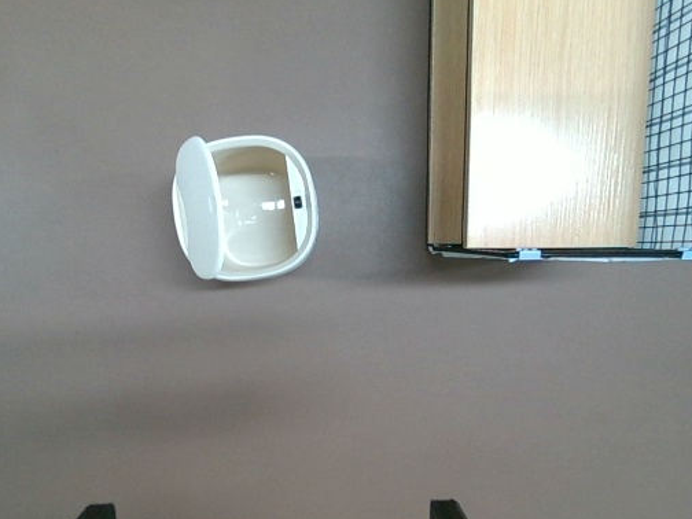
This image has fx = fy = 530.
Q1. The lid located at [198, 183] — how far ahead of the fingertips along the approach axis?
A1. around 0.308 m

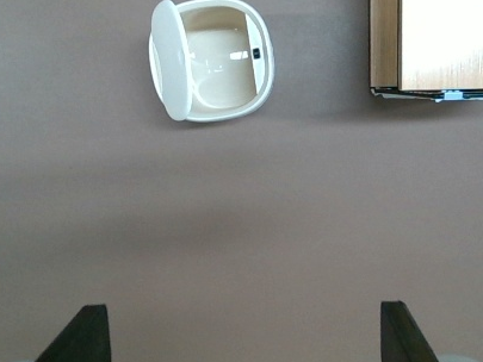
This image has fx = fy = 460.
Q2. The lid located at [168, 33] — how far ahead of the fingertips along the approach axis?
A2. around 0.312 m

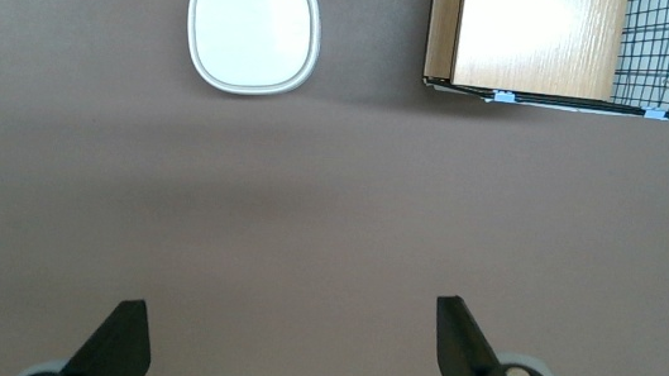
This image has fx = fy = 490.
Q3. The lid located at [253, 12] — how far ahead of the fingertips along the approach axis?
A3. around 0.347 m

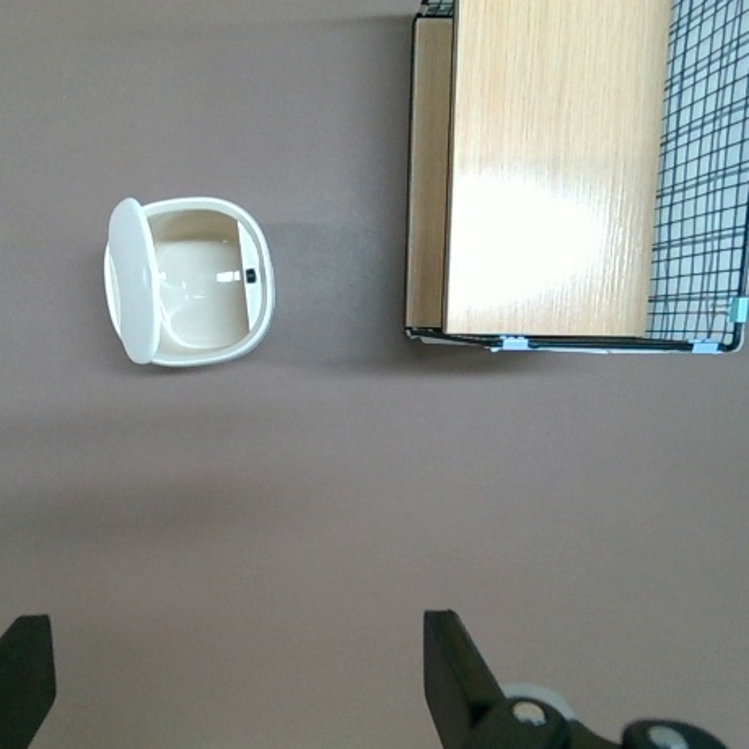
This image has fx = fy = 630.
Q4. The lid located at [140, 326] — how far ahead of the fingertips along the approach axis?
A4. around 0.317 m

